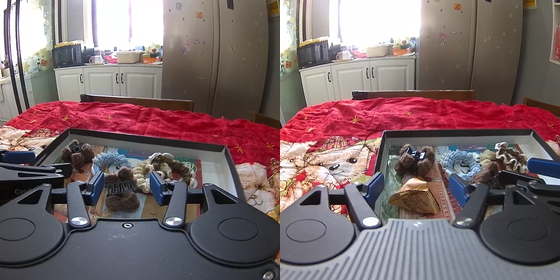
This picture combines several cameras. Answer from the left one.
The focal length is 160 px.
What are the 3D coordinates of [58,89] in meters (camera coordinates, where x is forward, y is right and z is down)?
(1.855, -1.067, -0.669)

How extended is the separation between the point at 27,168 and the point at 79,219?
8.7cm

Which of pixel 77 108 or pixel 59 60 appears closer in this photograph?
pixel 77 108

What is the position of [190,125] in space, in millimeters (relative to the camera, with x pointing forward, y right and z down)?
(406, 133, -37)

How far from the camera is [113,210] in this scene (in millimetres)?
195

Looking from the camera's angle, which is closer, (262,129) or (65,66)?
(262,129)

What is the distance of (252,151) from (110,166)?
0.317m

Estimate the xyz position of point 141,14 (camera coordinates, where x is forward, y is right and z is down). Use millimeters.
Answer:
(1562, 62, -1575)

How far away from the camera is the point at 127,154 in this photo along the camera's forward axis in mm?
296

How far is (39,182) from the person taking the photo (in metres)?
0.098

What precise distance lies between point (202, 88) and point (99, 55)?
1283 millimetres

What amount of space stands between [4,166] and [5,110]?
298.7 cm

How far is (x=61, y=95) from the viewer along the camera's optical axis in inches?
74.37

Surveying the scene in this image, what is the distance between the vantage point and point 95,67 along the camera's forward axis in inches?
63.49

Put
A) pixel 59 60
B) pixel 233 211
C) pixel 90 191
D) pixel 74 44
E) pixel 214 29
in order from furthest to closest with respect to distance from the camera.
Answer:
pixel 59 60 > pixel 74 44 > pixel 214 29 > pixel 90 191 > pixel 233 211

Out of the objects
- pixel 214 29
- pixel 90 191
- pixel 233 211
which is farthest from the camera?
pixel 214 29

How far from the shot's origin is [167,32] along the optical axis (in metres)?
0.999

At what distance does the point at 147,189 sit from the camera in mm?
216

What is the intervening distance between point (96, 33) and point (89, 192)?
2.328 meters

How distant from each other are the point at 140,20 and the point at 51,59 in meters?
1.302

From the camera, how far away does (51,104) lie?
53.7 centimetres

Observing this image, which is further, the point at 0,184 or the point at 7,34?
the point at 7,34

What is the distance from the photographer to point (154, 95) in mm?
1640
